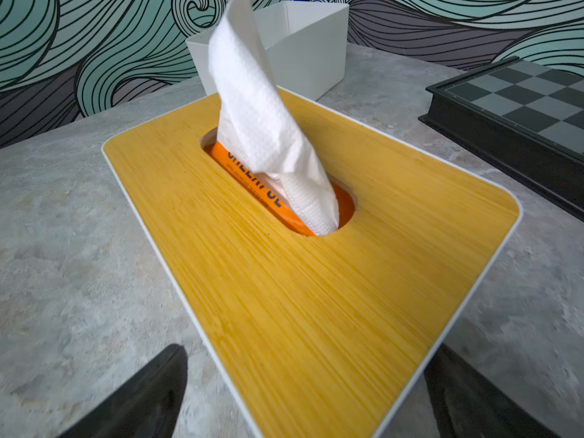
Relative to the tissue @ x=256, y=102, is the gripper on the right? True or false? true
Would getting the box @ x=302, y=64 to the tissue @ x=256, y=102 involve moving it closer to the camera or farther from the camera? closer
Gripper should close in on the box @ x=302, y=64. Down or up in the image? up
